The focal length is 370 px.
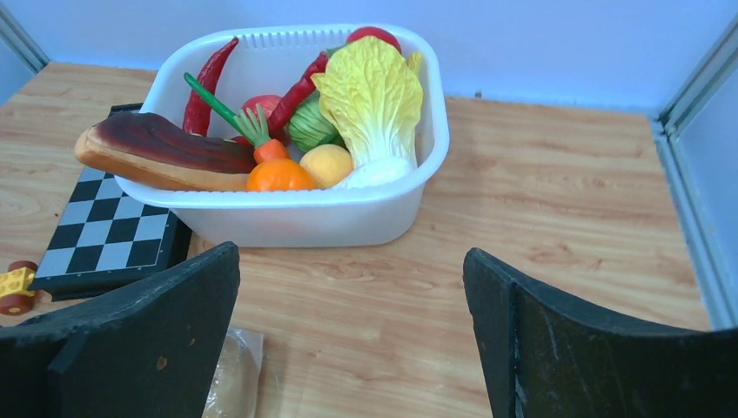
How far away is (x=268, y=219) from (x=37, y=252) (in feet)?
1.171

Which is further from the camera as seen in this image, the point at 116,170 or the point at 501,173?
the point at 501,173

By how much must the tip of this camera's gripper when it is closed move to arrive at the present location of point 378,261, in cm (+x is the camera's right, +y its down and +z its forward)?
(2.2, 4.9, 30.7)

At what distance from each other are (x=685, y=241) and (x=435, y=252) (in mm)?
304

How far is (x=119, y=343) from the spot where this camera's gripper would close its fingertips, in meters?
0.086

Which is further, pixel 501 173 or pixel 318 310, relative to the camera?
pixel 501 173

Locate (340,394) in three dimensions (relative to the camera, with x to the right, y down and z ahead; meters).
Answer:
(-0.025, 0.189, 0.373)

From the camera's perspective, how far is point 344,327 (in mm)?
412

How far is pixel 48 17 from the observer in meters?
0.689

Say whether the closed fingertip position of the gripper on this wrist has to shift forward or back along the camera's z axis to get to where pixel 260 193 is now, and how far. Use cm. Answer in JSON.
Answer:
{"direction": "forward", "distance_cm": 18.8}

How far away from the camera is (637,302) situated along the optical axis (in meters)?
0.410

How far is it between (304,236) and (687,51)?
0.583 metres

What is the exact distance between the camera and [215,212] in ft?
1.231

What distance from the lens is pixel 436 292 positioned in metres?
0.430

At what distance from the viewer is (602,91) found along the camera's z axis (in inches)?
23.07

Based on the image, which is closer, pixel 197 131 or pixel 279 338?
pixel 279 338

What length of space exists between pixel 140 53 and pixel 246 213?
552mm

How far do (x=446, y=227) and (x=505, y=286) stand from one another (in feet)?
1.256

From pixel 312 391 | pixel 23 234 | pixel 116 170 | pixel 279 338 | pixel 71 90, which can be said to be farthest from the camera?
pixel 71 90

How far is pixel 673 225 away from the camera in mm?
463

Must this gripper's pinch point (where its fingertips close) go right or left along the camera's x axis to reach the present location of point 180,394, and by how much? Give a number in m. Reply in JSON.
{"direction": "left", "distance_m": 0.045}

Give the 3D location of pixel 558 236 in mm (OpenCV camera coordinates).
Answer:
(240, 37, 462)

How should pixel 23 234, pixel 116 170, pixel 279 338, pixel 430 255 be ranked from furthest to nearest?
pixel 23 234
pixel 430 255
pixel 279 338
pixel 116 170

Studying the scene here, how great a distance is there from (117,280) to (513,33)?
0.616 meters

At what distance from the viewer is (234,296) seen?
144 mm

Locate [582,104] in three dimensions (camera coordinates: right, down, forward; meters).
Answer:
(0.357, -0.168, 0.609)

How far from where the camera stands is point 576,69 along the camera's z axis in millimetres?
568
